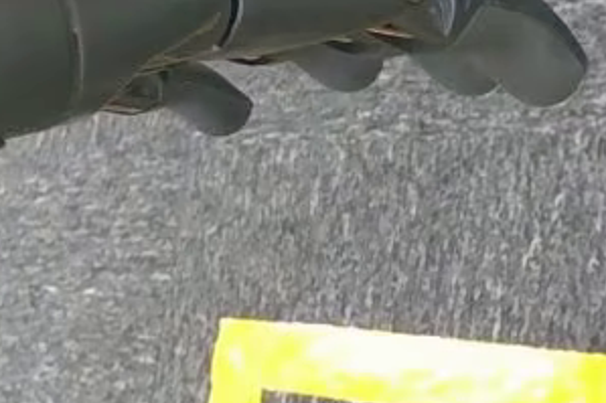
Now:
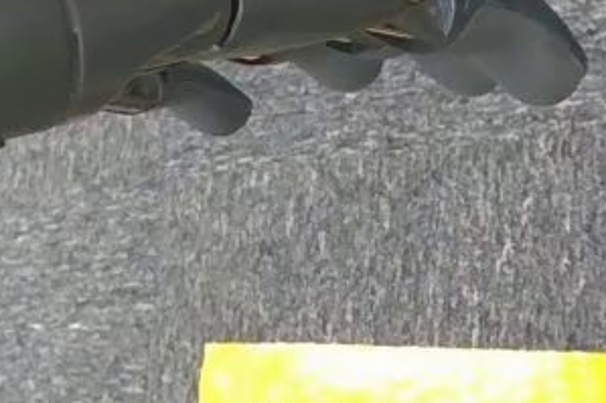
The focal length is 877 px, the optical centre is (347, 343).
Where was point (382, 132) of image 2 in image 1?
[414, 116]
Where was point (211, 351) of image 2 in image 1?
[227, 326]
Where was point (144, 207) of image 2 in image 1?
[167, 176]
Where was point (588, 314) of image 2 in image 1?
out of view
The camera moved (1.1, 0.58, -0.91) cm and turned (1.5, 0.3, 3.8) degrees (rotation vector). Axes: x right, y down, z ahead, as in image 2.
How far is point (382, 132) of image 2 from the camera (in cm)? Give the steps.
Same point in image 1: (414, 116)
Lens distortion: small
Corrected for the turn = (414, 116) rotated by (-1.5, -0.3, -3.8) degrees = (395, 137)
Disparity in x = 395 - 382 = 13 px
Pixels from centre = 395 - 347 = 48 px
Depth = (focal length × move right - pixels from centre × move ahead) / disparity = (877 × 1.1 - 48 × (-0.91)) / 13 = (964.7 - (-43.68)) / 13 = 1008.38 / 13 = 77.6 cm
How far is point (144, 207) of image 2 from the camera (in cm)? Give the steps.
Same point in image 1: (167, 176)
Lens distortion: small
Corrected for the turn = (167, 176) rotated by (-1.5, -0.3, -3.8) degrees = (153, 212)
Disparity in x = 153 - 144 = 9 px, too small to triangulate
Depth by eye ≈ 92.1 cm
